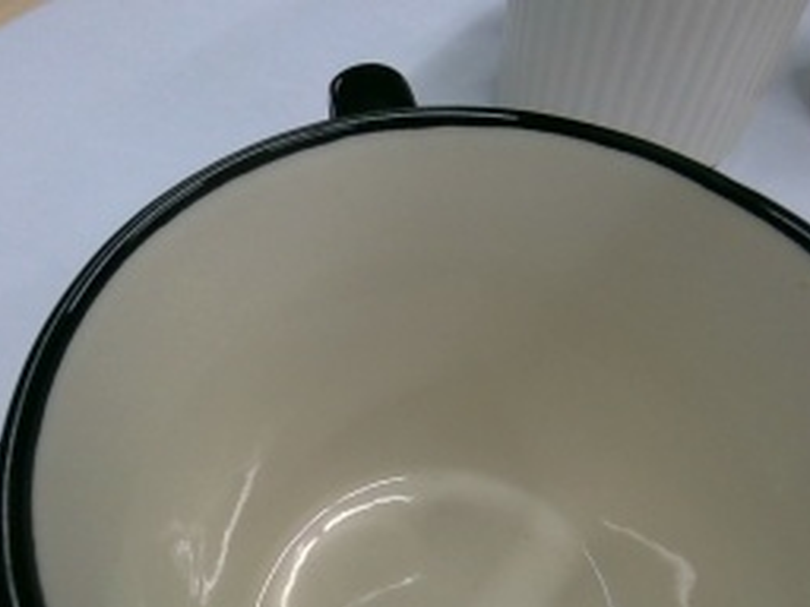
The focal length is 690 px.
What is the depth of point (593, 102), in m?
0.200
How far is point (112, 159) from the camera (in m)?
0.237
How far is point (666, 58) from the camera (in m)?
0.184
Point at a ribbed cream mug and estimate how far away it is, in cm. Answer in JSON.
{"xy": [647, 67], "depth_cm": 18.7}
